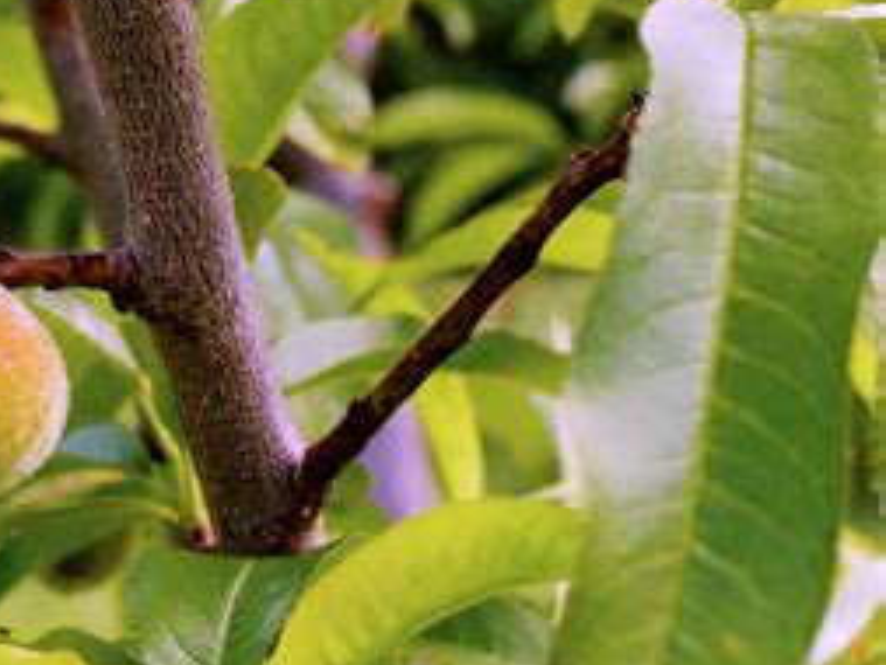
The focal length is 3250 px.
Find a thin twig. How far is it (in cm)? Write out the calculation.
Pixel: (464, 313)
Opposite edges: (302, 509), (635, 110)
Span in the image = √((635 - 302)² + (509 - 110)²) = 520 px
Actual span ≈ 8.7 cm
Distance from the camera = focal length × actual span / span in the image = 3250 × 8.7 / 520 = 54.4 cm
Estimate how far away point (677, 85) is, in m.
0.476
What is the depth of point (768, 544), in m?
0.436
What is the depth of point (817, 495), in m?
0.439
